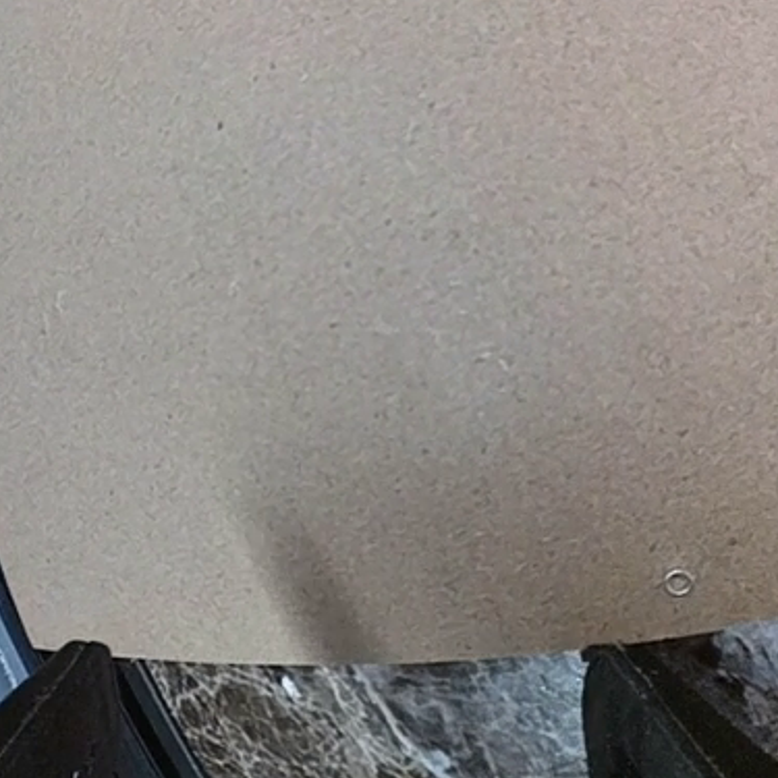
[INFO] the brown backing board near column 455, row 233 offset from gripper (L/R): 0.014 m to the right.
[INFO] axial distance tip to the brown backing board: 0.030 m.
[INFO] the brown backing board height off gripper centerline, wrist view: 0.057 m up.
